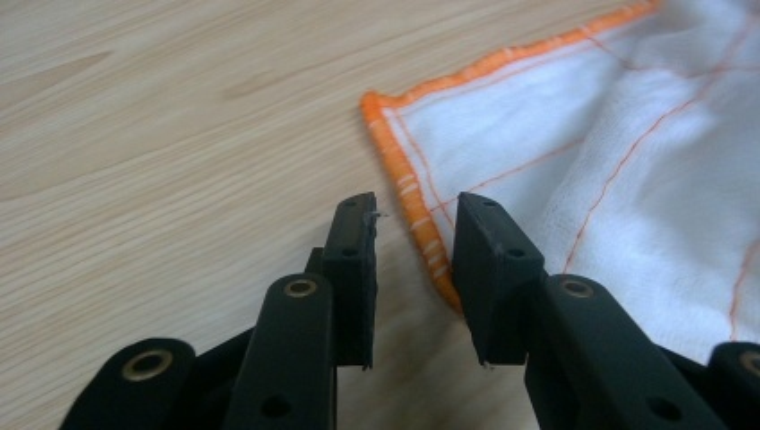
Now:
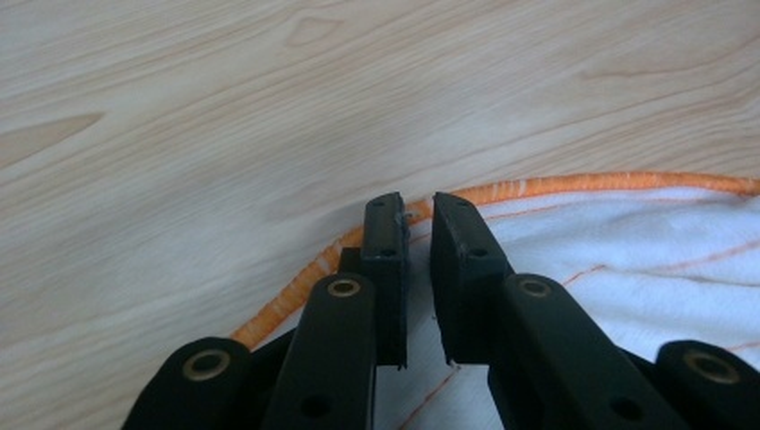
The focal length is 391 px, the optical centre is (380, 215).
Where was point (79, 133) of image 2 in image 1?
[95, 65]
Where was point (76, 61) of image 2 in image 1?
[96, 24]
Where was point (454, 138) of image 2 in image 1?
[371, 34]
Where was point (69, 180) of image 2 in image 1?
[86, 93]
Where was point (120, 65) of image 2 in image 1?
[127, 22]
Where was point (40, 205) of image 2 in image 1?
[66, 110]
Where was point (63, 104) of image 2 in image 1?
[86, 50]
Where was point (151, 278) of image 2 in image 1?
[139, 145]
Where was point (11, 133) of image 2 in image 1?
[50, 71]
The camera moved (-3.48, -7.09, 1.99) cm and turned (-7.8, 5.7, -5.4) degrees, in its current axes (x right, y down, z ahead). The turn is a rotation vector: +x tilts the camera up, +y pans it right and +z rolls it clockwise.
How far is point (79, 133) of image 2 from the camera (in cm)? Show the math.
In image 1: (95, 65)
Lens distortion: small
With the camera's turn undone = (95, 65) rotated by (7.8, -5.7, 5.4) degrees = (27, -50)
Disparity in y = -50 - 133 = -183 px
Pixels from centre = -50 - 215 = -265 px
Depth = (focal length * move down - pixels from centre * move ahead) / disparity = (391 * (-7.09) - (-265) * 1.99) / (-183) = (-2772.19 - (-527.35)) / (-183) = -2244.84 / (-183) = 12.3 cm
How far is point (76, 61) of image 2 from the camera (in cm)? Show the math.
In image 1: (96, 24)
Lens distortion: small
With the camera's turn undone = (96, 24) rotated by (7.8, -5.7, 5.4) degrees = (27, -102)
Disparity in y = -102 - 61 = -163 px
Pixels from centre = -102 - 215 = -317 px
Depth = (focal length * move down - pixels from centre * move ahead) / disparity = (391 * (-7.09) - (-317) * 1.99) / (-163) = (-2772.19 - (-630.83)) / (-163) = -2141.36 / (-163) = 13.1 cm
